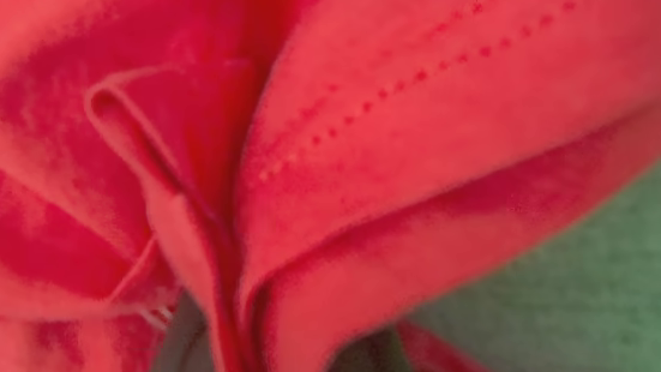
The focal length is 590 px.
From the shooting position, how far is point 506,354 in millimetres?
89

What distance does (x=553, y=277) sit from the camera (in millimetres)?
84

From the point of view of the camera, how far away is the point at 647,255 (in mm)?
79

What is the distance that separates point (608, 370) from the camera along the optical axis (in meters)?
0.084

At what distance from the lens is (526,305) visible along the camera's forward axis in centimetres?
8.6
